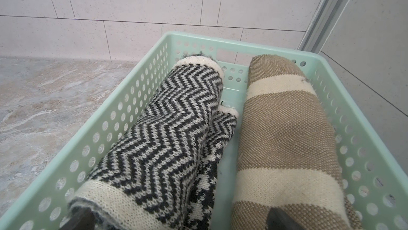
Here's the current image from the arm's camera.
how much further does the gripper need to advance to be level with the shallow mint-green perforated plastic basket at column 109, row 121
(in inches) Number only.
3.4
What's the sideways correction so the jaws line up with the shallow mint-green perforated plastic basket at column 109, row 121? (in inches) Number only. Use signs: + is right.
-2.8
